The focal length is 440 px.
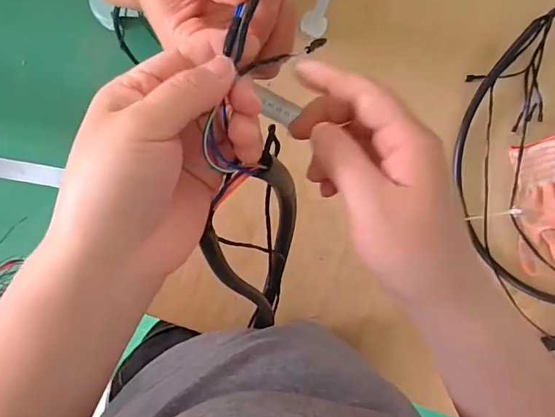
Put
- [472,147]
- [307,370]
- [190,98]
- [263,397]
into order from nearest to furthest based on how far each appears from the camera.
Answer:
[190,98] → [263,397] → [307,370] → [472,147]

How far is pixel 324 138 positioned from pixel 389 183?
4.0cm

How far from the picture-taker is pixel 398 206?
0.186 m

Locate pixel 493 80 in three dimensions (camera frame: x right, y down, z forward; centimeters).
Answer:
(24.8, -14.6, 48.2)

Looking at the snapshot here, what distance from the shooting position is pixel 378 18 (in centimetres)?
50.1

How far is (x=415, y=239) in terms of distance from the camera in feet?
0.606

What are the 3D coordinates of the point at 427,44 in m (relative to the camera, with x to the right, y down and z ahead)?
(0.176, -0.192, 0.498)

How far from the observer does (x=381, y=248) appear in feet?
0.617

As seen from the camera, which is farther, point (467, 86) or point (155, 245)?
point (467, 86)

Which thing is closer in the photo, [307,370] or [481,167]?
[307,370]

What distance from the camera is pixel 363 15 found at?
0.500 meters

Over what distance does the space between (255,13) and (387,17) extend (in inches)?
13.80

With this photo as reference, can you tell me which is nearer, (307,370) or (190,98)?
(190,98)

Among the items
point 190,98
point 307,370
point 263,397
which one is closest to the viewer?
point 190,98

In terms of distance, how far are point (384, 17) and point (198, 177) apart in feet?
1.262

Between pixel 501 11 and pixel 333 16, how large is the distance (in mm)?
194

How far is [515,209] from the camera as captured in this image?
1.628 ft

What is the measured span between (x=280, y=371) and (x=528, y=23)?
1.514 feet

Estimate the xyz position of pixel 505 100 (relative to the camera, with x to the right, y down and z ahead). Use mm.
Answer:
(269, -127, 495)

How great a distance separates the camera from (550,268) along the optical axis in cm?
51.8

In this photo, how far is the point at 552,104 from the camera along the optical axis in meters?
0.500

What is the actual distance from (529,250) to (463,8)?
296 mm

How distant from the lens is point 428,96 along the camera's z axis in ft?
1.640
